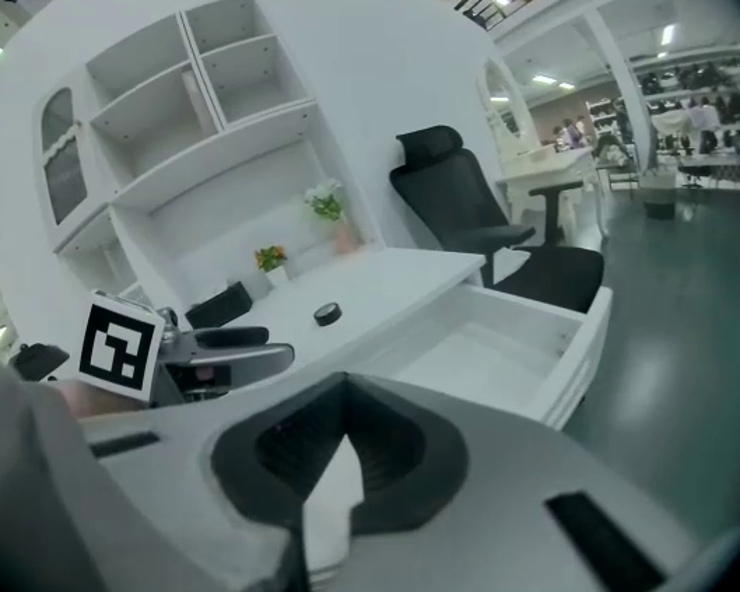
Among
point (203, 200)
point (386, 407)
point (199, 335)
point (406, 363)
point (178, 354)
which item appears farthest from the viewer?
point (203, 200)

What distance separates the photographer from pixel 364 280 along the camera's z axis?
47.5cm

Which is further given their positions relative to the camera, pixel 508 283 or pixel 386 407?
pixel 508 283

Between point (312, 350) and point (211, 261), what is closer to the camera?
point (312, 350)

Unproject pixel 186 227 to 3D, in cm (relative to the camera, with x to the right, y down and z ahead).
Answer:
(-67.4, -24.0, 58.9)

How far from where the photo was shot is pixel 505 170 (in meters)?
1.149

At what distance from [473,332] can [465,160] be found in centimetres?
92.9

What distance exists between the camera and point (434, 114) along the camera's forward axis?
0.860 meters

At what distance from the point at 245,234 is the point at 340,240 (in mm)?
364

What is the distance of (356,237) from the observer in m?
0.759

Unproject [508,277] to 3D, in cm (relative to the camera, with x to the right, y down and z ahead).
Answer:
(55.0, -6.1, 76.6)

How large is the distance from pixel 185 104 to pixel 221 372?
0.953m

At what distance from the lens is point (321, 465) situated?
8.9cm

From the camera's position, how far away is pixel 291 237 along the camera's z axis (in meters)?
0.764

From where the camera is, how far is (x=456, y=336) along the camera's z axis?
1.290 ft

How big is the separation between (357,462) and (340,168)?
0.730 meters

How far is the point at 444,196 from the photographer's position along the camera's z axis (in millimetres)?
840

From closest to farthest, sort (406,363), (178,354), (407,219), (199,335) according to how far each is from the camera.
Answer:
(178,354), (199,335), (406,363), (407,219)

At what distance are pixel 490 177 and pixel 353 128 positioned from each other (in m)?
0.930

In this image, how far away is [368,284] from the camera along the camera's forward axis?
0.443 meters

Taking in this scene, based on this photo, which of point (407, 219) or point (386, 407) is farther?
point (407, 219)

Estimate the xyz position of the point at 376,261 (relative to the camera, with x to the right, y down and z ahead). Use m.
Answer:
(0.020, -0.095, 0.573)

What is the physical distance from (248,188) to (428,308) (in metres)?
0.744
